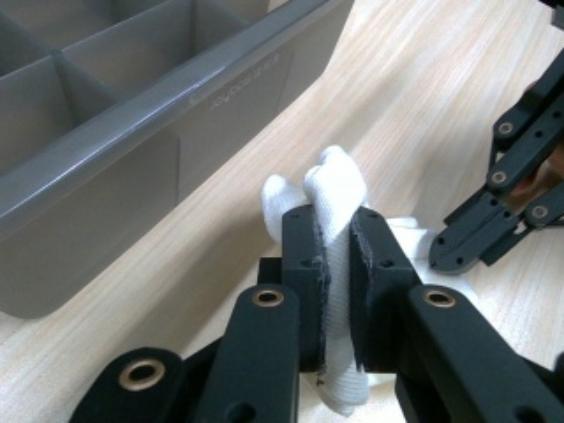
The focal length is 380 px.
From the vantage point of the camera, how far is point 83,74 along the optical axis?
0.457 ft

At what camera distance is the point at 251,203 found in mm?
186

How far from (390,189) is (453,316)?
152 mm

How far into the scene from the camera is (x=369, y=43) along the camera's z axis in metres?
0.282

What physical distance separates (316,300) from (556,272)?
190 millimetres

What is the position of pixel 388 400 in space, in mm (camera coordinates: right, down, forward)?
(41, 73, 146)

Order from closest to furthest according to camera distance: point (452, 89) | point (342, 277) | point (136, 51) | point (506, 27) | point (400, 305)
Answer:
point (400, 305) → point (342, 277) → point (136, 51) → point (452, 89) → point (506, 27)

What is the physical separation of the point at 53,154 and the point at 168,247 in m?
0.085

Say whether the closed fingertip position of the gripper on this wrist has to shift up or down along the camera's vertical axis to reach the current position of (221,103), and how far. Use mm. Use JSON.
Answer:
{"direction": "up", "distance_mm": 47}

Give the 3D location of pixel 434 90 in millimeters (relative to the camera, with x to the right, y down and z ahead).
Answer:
(108, -86, 267)

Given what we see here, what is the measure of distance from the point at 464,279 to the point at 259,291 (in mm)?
136

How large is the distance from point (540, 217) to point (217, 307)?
0.135m

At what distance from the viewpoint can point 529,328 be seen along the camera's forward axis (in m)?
0.180

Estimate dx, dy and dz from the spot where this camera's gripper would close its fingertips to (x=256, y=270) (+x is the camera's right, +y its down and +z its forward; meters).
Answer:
(-0.025, 0.018, 0.054)

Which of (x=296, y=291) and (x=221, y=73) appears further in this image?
(x=221, y=73)

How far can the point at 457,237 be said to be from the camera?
161 millimetres

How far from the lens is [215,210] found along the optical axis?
179 millimetres

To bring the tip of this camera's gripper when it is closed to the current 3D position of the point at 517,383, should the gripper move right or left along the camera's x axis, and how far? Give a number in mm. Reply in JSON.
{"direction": "right", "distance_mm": 17}

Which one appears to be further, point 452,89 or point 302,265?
point 452,89

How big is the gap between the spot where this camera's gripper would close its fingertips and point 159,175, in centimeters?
6.5

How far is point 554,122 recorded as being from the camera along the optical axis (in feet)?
0.507

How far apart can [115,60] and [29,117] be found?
0.043 metres

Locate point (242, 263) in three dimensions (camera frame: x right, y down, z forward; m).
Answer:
(-0.017, 0.023, 0.168)

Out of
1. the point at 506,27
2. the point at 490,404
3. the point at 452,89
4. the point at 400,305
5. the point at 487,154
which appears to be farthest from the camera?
the point at 506,27

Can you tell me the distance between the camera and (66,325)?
142 mm

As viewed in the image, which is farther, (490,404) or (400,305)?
(400,305)

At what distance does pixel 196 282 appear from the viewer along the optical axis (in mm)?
160
